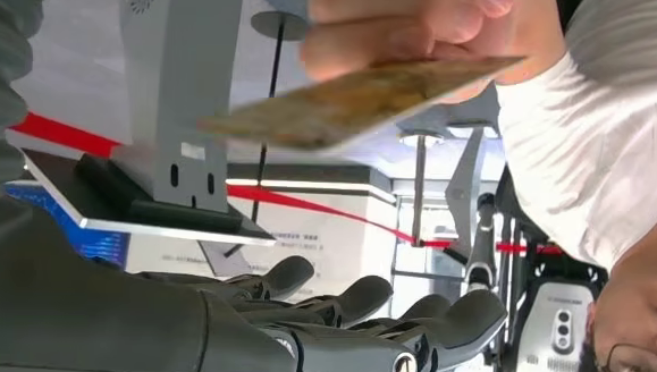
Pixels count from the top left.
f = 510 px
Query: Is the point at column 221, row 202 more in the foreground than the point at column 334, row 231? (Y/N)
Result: Y
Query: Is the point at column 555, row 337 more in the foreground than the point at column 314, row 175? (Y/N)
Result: Y
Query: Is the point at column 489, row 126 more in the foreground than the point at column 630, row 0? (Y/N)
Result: N
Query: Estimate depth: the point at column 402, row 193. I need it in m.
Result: about 4.75 m
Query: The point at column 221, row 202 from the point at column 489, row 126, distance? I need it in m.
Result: about 2.44 m
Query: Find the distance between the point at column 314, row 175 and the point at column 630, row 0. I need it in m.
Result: about 3.83 m
